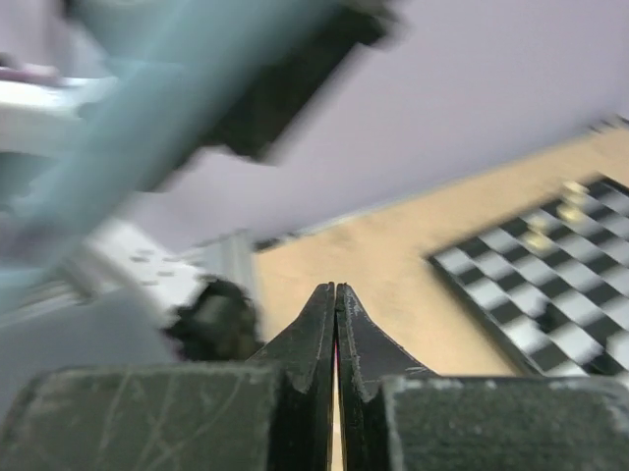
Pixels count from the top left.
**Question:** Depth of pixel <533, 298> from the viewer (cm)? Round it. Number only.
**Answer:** 50

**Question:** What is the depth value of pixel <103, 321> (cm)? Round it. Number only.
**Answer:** 70

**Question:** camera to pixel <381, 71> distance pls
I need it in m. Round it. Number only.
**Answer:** 0.66

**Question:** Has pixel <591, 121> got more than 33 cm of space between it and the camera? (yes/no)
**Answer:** Yes.

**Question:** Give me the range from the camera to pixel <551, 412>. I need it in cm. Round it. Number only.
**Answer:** 3

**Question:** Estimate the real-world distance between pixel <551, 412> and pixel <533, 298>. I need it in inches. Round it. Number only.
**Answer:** 21

